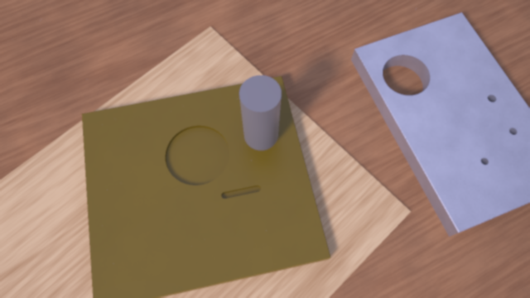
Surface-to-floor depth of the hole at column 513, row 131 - 0.007 m
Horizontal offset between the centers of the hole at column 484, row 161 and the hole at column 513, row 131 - 0.038 m
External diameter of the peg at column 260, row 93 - 0.027 m
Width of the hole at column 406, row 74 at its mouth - 0.040 m
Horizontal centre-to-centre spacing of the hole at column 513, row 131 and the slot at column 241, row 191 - 0.221 m
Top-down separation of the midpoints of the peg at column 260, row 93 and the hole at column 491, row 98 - 0.192 m
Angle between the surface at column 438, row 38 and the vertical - 90 deg
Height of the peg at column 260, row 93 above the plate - 0.067 m
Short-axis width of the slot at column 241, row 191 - 0.005 m
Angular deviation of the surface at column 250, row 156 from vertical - 90 deg
